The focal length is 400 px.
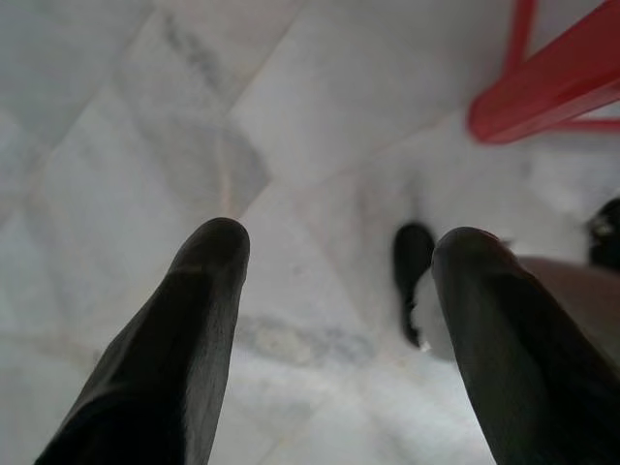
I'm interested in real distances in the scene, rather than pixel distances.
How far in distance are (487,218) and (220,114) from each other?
0.451 metres

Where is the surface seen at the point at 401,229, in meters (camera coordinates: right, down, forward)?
(0.148, -0.002, 0.617)

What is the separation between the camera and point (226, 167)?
0.637m

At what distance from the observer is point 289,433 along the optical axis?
0.664m

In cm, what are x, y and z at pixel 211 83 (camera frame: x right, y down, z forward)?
(-15.3, -23.5, 63.0)

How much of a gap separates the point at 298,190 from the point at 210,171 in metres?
0.147

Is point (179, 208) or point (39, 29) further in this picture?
point (39, 29)

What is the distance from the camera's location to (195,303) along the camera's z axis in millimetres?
66

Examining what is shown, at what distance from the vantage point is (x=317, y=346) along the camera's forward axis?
2.118 feet

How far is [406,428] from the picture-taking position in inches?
25.15

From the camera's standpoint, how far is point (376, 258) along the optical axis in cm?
62.5

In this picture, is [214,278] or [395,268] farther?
[395,268]

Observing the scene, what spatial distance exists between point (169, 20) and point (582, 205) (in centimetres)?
70.7

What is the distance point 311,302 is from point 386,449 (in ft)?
0.906

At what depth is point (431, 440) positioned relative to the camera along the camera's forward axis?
0.636 meters

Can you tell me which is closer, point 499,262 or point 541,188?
point 499,262

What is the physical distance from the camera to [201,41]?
2.058 feet

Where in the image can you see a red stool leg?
(542, 88)
